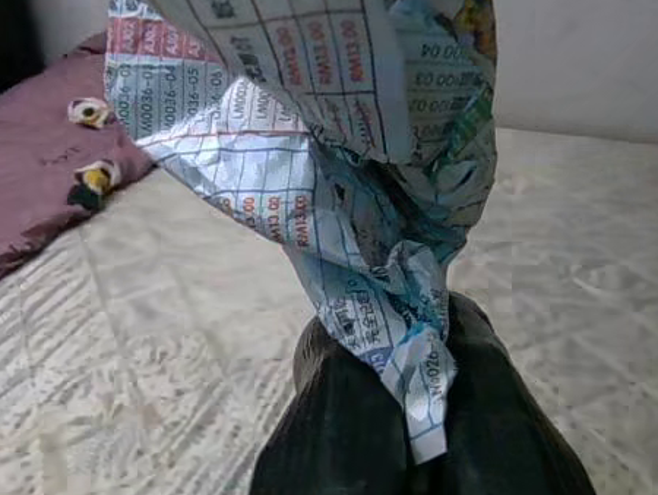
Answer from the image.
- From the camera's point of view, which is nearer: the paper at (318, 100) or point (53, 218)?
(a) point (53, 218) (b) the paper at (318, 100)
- b
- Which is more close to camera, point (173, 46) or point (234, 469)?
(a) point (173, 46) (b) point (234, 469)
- a
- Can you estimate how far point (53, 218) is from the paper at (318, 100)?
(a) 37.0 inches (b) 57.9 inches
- a
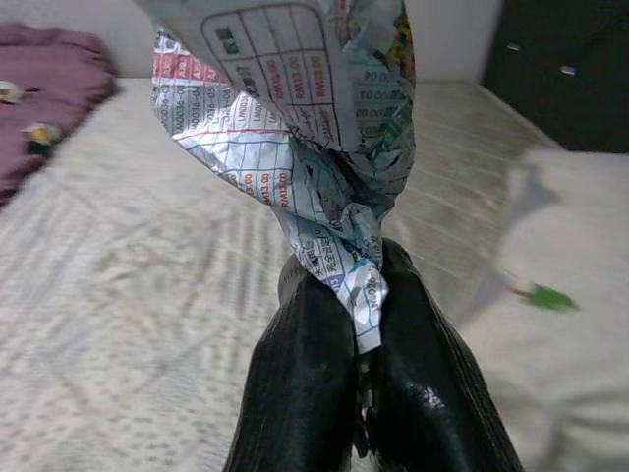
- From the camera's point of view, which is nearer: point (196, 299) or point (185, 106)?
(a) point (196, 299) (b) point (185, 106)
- b
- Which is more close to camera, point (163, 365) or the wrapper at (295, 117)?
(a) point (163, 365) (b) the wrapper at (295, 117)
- b
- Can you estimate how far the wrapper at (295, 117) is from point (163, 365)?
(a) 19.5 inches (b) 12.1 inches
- a
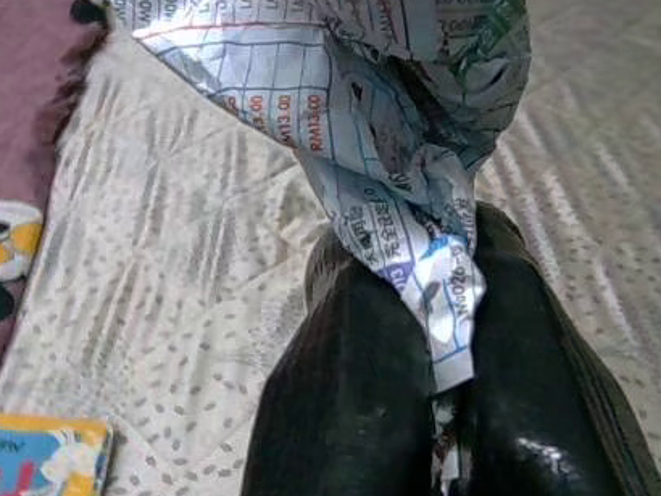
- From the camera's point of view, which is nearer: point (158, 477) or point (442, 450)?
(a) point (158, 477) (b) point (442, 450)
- b
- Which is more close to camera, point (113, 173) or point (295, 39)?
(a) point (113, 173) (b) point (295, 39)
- b
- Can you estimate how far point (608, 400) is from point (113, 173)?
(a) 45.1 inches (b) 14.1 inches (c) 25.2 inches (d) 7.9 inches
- c
